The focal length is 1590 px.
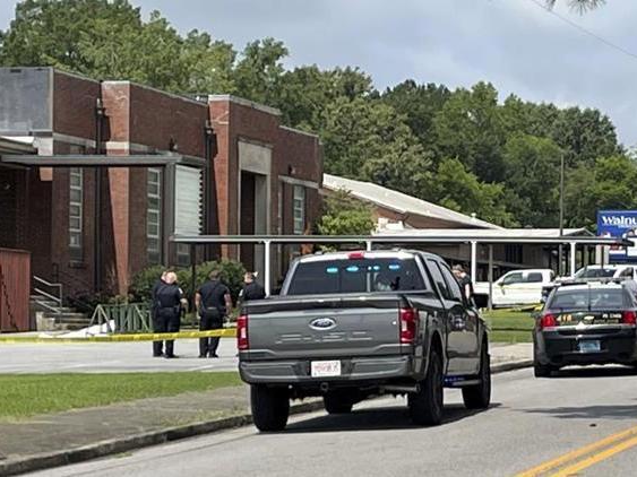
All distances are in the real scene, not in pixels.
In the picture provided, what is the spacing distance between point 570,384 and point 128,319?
74.1 feet

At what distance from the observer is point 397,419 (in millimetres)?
18782

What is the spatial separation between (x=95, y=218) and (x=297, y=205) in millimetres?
15091

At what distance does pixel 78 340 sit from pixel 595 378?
17336mm

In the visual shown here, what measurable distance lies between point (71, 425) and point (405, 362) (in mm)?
3774

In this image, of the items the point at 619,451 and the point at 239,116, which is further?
the point at 239,116

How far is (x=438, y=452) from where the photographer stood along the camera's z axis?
48.0ft

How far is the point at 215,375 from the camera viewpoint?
25.1m

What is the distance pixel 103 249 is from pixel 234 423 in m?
31.8

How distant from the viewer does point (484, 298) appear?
20602 mm

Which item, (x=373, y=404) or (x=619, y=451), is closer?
(x=619, y=451)

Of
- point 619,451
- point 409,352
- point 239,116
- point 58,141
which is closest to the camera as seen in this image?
point 619,451

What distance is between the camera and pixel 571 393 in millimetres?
22044

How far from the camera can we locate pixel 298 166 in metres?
62.8

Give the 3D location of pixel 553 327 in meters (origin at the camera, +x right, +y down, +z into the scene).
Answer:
(3.85, 1.45, 25.90)

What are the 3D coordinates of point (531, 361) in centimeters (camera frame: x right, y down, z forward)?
(417, 241, 3106)

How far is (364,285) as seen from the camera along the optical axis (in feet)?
61.6

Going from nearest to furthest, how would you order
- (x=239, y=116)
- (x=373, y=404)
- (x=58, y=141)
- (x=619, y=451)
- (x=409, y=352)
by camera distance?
(x=619, y=451), (x=409, y=352), (x=373, y=404), (x=58, y=141), (x=239, y=116)

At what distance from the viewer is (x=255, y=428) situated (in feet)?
60.4

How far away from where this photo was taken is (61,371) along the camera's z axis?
27373 millimetres

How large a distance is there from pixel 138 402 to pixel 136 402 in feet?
0.10

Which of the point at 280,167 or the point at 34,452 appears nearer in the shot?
the point at 34,452

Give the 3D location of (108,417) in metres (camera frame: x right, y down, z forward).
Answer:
(-2.43, 2.07, 18.39)
